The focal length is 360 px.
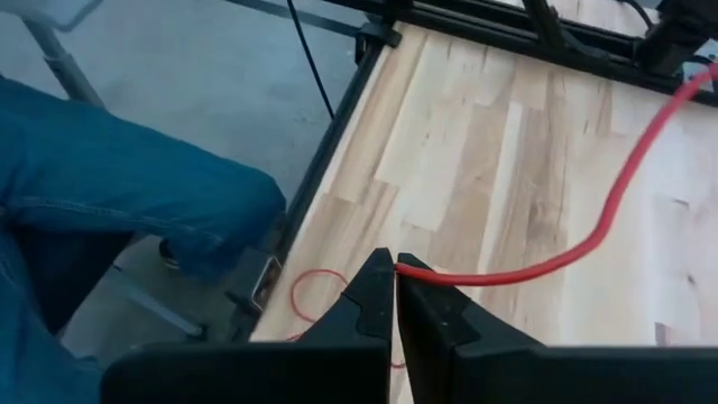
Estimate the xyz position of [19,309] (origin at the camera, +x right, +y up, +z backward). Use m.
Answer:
(-0.420, -0.129, -0.442)

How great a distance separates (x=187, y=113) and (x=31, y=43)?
0.767m

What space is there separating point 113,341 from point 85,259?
53.0 cm

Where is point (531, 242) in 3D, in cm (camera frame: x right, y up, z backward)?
(18.1, -4.2, -38.4)

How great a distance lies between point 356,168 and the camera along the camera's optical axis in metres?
0.414

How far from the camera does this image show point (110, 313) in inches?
40.57

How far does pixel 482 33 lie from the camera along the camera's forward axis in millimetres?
510

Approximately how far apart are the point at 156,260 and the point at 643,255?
1121mm

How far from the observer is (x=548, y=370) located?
3.5 cm

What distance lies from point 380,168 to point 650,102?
1.272 ft

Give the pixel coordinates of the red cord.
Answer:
(417,269)

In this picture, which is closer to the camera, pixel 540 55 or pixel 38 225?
pixel 540 55

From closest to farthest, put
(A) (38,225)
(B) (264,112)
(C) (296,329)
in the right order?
(C) (296,329) < (A) (38,225) < (B) (264,112)

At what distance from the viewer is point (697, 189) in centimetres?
42.6

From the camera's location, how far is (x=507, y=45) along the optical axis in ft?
1.675

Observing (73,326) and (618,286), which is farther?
(73,326)

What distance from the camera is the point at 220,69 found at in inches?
57.71

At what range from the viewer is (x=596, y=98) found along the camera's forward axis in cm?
48.4
